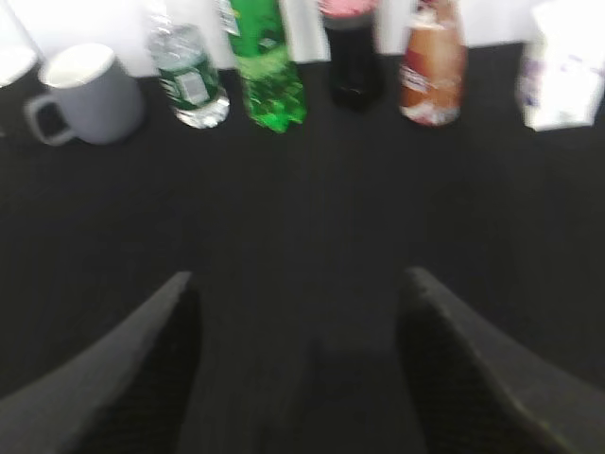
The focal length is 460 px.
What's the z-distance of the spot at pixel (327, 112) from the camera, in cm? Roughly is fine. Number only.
49
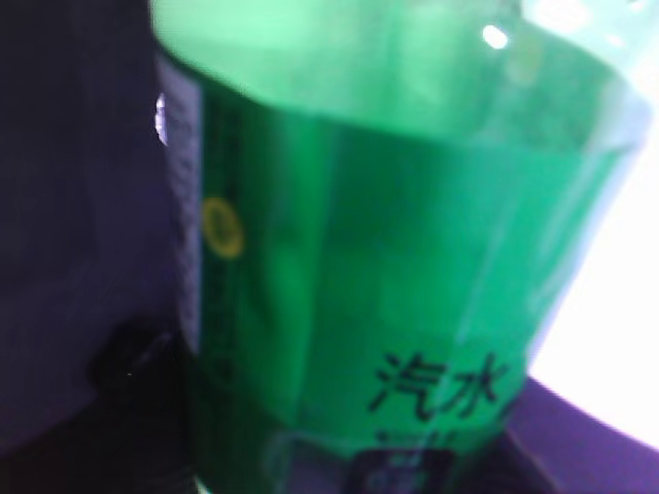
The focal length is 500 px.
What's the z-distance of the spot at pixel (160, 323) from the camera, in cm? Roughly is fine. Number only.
39
